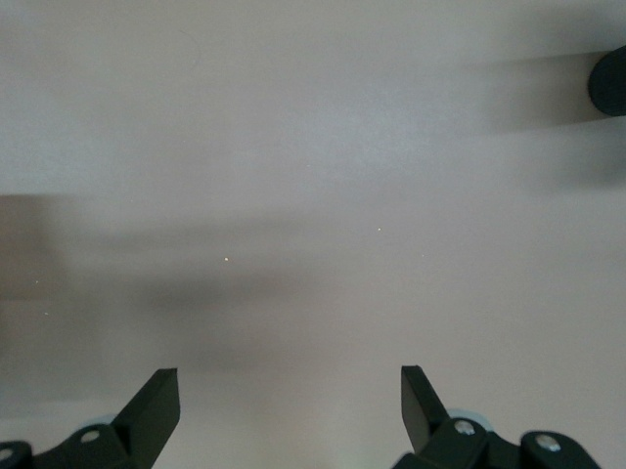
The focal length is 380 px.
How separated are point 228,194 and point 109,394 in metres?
0.406

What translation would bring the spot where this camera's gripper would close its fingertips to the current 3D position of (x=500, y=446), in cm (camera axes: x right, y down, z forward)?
(6.2, -0.1, -6.0)

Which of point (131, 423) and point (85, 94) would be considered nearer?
point (131, 423)

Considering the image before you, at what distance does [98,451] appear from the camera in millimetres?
101

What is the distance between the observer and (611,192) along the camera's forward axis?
0.584 meters

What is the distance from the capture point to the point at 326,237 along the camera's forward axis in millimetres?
598

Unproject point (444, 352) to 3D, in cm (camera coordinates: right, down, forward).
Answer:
(21.6, 19.5, 63.0)

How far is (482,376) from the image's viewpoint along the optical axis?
2.091 feet

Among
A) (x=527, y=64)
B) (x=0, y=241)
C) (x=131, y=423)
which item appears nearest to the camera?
(x=131, y=423)

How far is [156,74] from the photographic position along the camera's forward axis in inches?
21.92

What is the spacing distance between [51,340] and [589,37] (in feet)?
3.166

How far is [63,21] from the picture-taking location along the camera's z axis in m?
0.544

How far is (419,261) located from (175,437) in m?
0.519

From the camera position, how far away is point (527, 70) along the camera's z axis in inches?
21.87

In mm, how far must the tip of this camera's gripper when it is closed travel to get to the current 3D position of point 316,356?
489

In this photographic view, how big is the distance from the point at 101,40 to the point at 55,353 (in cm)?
50.7

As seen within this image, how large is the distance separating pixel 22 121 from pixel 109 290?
0.941 ft

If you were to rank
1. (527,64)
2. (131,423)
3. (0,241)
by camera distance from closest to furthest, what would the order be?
(131,423), (527,64), (0,241)

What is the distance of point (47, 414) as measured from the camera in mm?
652

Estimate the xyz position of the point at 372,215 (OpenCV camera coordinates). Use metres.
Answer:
(0.088, -0.032, 0.592)

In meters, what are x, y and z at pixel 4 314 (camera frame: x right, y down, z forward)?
(-0.514, 0.129, 0.620)

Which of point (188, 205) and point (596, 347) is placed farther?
point (596, 347)

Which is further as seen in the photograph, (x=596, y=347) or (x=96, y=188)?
(x=596, y=347)

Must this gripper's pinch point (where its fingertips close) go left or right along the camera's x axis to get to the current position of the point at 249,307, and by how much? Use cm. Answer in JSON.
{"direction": "left", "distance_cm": 9.6}

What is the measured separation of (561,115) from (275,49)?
17.35 inches

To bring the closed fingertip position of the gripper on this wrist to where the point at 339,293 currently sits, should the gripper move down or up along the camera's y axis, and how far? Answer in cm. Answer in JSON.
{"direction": "down", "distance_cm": 3.3}

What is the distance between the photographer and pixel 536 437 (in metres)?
0.098
